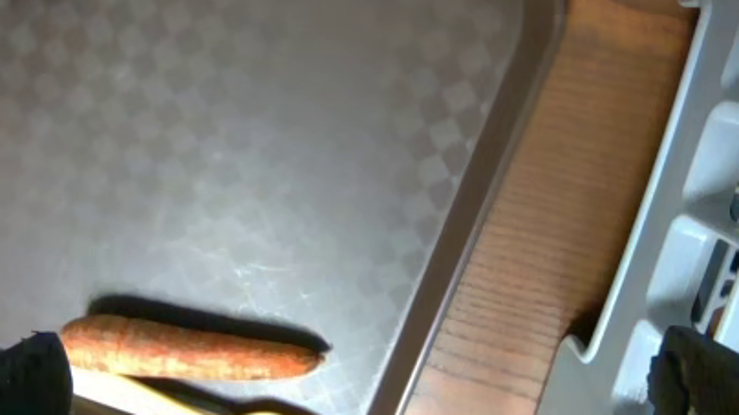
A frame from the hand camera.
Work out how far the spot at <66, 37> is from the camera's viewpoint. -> 10.7 inches
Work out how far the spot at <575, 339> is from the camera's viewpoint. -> 10.8 inches
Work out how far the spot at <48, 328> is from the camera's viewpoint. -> 12.2 inches
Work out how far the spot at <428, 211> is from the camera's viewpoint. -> 10.8 inches
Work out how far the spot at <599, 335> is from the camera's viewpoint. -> 9.8 inches
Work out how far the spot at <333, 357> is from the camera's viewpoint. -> 11.7 inches
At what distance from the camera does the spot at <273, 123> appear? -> 10.7 inches
